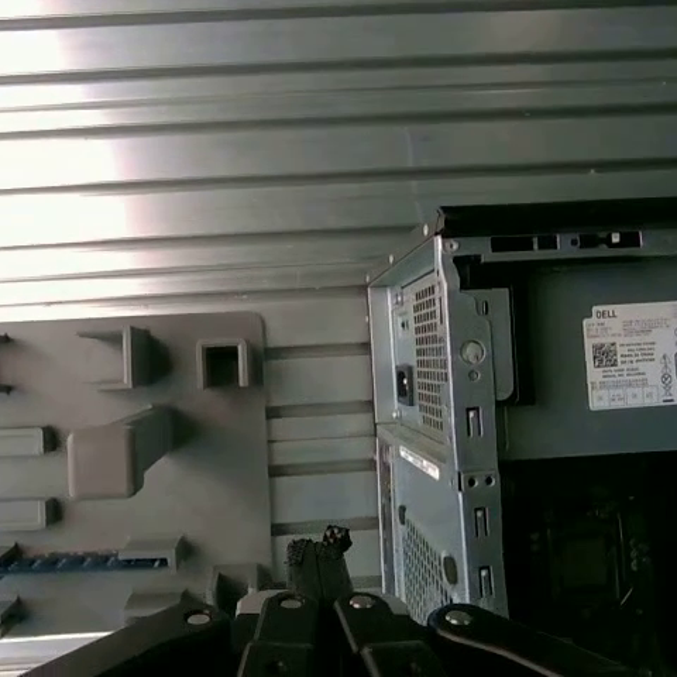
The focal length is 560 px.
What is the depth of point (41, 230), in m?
0.381
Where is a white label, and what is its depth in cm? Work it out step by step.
Pixel: (653, 353)
Edges: (657, 304), (663, 405)
Apparent span = sqrt((663 - 657)^2 + (405 - 304)^2) = 101 px
Real span ≈ 4.2 cm
Depth = focal length * real span / apparent span = 560 * 4.2 / 101 = 23.3 cm
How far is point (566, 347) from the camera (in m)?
0.227
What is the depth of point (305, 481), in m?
0.379
